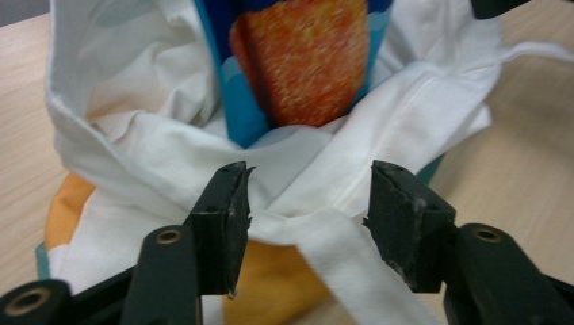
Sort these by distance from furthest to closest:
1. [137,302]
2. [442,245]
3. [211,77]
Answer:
[211,77] > [442,245] > [137,302]

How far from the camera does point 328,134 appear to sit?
0.158m

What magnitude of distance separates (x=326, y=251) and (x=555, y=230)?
0.506ft

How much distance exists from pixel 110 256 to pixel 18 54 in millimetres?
275

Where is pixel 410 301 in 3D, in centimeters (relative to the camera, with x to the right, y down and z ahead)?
(4.3, 4.8, 10.0)

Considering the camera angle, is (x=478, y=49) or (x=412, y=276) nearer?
(x=412, y=276)

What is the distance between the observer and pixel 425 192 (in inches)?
3.10

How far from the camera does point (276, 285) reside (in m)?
0.131

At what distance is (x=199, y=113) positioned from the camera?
0.613 ft

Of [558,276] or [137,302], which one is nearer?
[137,302]

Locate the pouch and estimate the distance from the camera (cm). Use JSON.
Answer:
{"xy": [305, 61], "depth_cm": 13.9}

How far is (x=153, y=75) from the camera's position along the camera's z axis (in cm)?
19.2

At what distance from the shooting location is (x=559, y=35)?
0.304 meters

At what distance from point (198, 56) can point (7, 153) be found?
15.2 centimetres

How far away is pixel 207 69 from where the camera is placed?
19.0 cm

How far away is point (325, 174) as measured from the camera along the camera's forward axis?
149mm

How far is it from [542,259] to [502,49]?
13.5cm

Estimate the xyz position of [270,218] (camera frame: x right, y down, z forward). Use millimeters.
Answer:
(-8, 26, 137)
